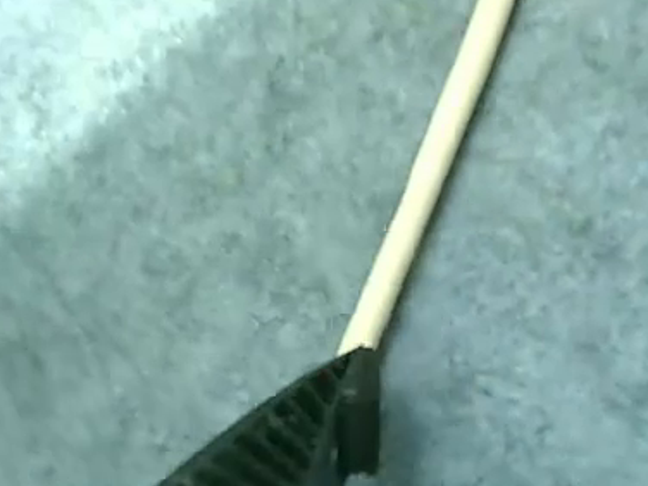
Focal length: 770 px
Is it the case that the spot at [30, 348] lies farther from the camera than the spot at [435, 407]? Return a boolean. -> true
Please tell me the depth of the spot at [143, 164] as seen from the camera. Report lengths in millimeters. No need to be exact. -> 140 mm
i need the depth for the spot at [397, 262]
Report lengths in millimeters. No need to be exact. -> 124 mm
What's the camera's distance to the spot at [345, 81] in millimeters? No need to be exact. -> 130 mm
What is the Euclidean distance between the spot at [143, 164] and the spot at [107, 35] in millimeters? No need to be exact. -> 24 mm
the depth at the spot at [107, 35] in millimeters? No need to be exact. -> 143 mm
